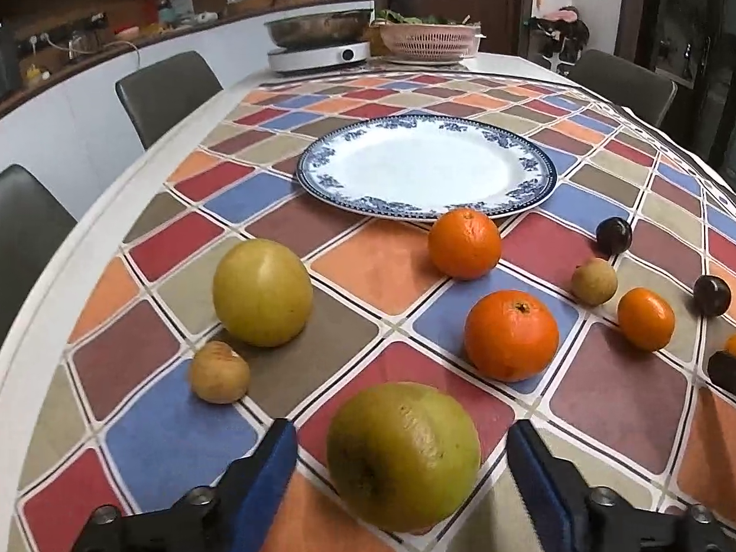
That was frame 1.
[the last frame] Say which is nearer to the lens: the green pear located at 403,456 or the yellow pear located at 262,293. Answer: the green pear
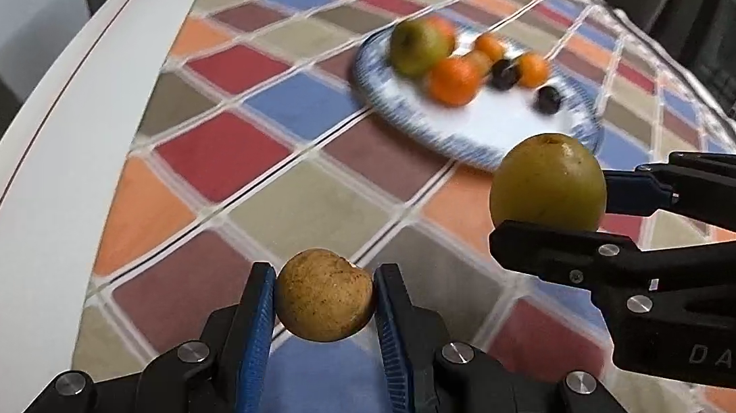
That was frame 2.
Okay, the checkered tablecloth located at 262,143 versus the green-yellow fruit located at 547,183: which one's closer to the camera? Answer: the green-yellow fruit
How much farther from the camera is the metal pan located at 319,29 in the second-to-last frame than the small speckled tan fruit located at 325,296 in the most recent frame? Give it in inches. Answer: 18.1 inches
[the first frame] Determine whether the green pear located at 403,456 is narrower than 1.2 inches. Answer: no
